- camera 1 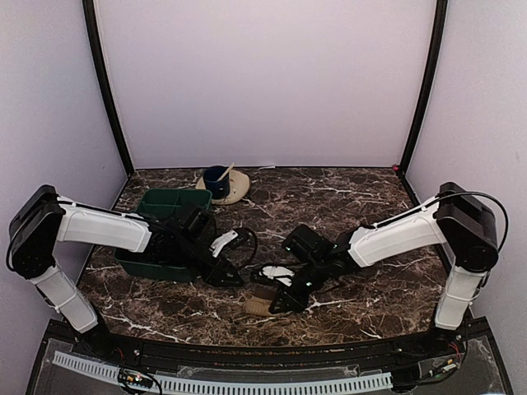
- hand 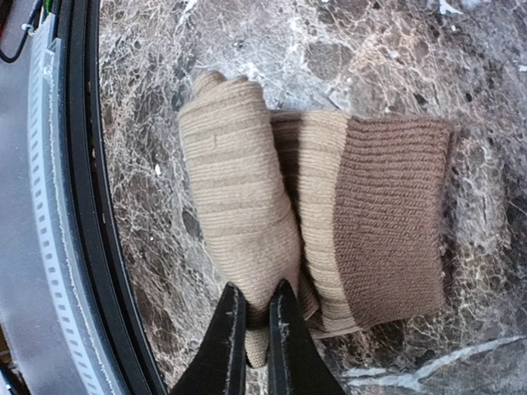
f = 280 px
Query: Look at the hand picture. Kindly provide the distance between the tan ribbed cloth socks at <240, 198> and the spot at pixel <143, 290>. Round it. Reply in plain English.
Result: Measured in 3D, the distance from the tan ribbed cloth socks at <240, 198> to the spot at pixel <143, 290> is 10 cm.
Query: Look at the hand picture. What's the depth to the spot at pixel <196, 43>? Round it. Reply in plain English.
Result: By my estimate, the spot at pixel <196, 43> is 11 cm from the camera.
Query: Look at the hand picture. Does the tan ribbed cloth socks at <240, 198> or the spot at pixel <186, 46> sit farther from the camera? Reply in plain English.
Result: Between the tan ribbed cloth socks at <240, 198> and the spot at pixel <186, 46>, the greater distance from the camera belongs to the spot at pixel <186, 46>.
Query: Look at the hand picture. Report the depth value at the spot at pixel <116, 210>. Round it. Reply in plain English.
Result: Looking through the camera, the spot at pixel <116, 210> is about 14 cm away.
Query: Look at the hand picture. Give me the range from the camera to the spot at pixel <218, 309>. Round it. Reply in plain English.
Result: The camera sees the spot at pixel <218, 309> at a depth of 6 cm.
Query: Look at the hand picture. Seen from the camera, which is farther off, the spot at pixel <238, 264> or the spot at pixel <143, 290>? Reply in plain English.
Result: Of the spot at pixel <238, 264> and the spot at pixel <143, 290>, the one sitting further away is the spot at pixel <143, 290>.
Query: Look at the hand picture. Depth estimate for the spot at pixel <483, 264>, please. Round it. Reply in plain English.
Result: The distance from the camera to the spot at pixel <483, 264> is 7 cm.
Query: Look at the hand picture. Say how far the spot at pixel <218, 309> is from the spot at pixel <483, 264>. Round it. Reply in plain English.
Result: The straight-line distance between the spot at pixel <218, 309> and the spot at pixel <483, 264> is 8 cm.
